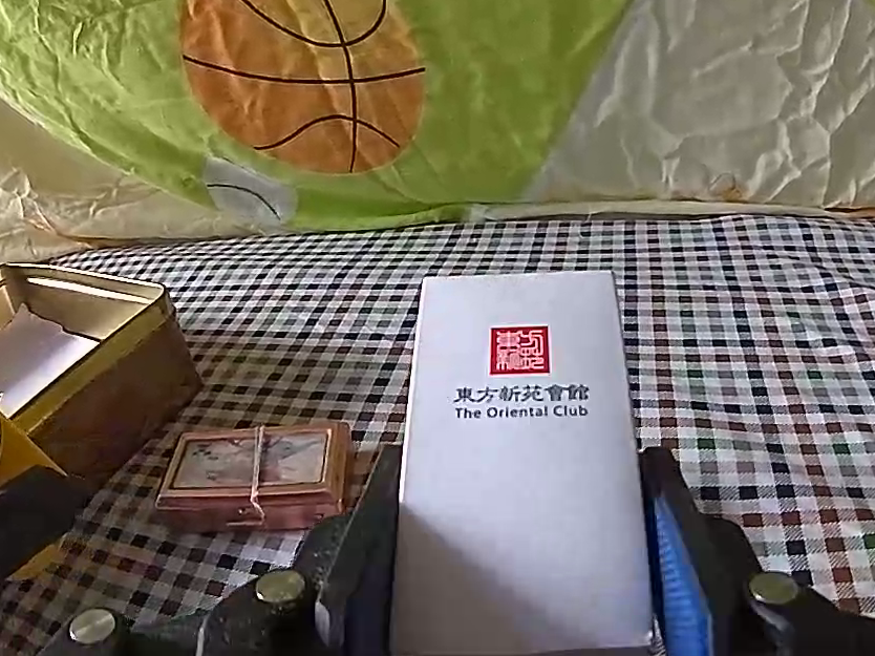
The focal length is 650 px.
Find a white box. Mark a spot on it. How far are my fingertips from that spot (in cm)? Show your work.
Where the fingertips would meet: at (526, 474), depth ≈ 12.9 cm
White box: at (523, 543), depth ≈ 9.6 cm
Ahead = object depth − fingertip depth = 9.6 − 12.9 = -3.3 cm
Right of the fingertips ≈ -0.1 cm
Down from the fingertips ≈ 0.2 cm
Straight-line distance = √(ahead² + right² + down²) = √((-3.3)² + (-0.1)² + 0.2²) = 3.3 cm
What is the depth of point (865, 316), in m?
0.296
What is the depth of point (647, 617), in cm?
8.7
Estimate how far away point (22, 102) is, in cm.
36.7
